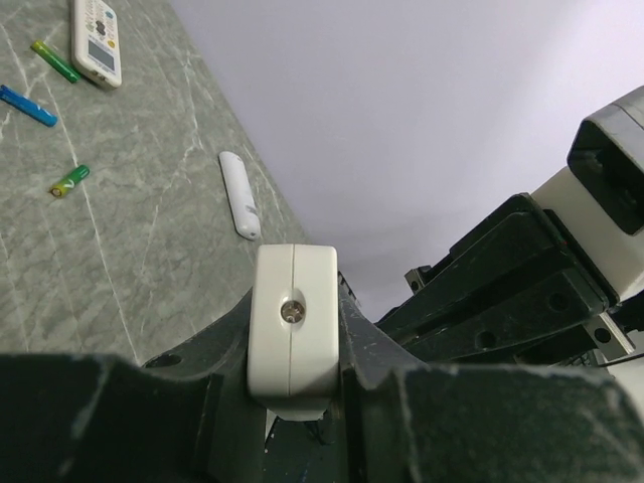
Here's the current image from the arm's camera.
<question>Which is closest to the camera between point (120, 329) and point (571, 101)? Answer in a sentence.</question>
<answer>For point (120, 329) versus point (571, 101), closer to the camera is point (120, 329).</answer>
<question>From where this photo was taken, how far away is point (501, 253)? Answer in a sentence.</question>
<answer>From where the picture was taken, point (501, 253) is about 0.172 meters away.</answer>
<question>How far away does point (470, 324) sit from the point where this was shot? Answer in a sentence.</question>
<answer>In camera coordinates, point (470, 324) has a depth of 0.173 meters.</answer>
<question>Can you measure point (501, 253) to point (470, 324)? Answer in a sentence.</question>
<answer>Taking depth into account, point (501, 253) and point (470, 324) are 0.034 meters apart.</answer>
<question>What depth would a depth sensor at the camera report for point (590, 186)? Answer in a sentence.</question>
<answer>From the lens, point (590, 186) is about 0.165 meters away.</answer>
<question>Tell me the distance between point (120, 329) and point (519, 115). Answer in a sentence.</question>
<answer>Measured in 3D, the distance from point (120, 329) to point (519, 115) is 0.673 meters.</answer>
